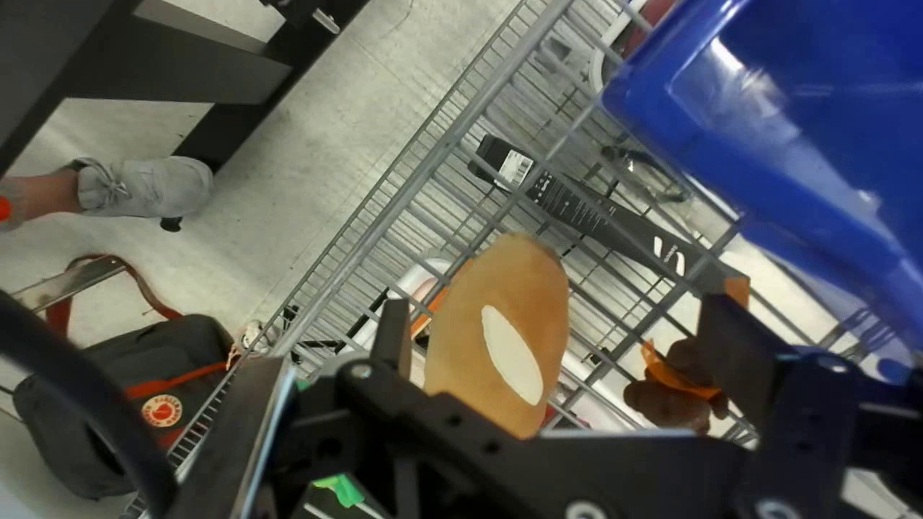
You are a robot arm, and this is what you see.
the grey shoe at <147, 189> physical width = 0.083 metres
the grey shoe at <147, 189> vs the dark backpack at <161, 411> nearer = The grey shoe
